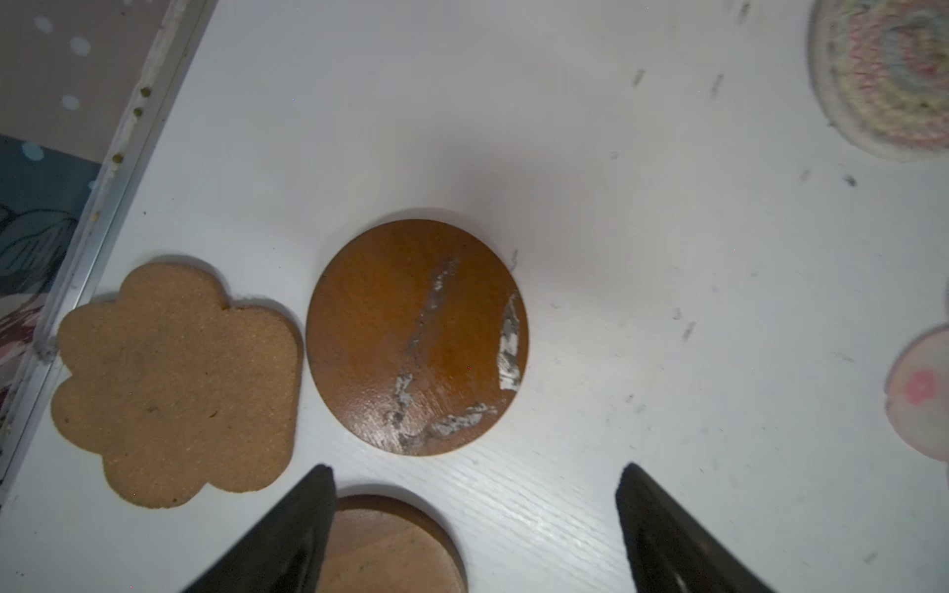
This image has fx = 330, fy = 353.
1. alignment move for the scratched brown disc at x=416, y=319? Report lengths in cm.
2.5 centimetres to the left, 0.2 centimetres up.
2. alignment move for the scuffed brown disc at x=390, y=550? Report lengths in cm.
4.0 centimetres to the left, 10.0 centimetres down.
3. Is 40 centimetres more than the distance from the fingertips to the cork flower coaster at x=179, y=394?
Yes.
4. fingertips to the scratched brown disc at x=416, y=319, forward component along the gripper's axis only? Report lengths in cm.
7.8 centimetres.
5. In the direction the gripper is pointing, how far off is the scuffed brown disc at x=390, y=550? Report lengths in cm.
3.5 centimetres.
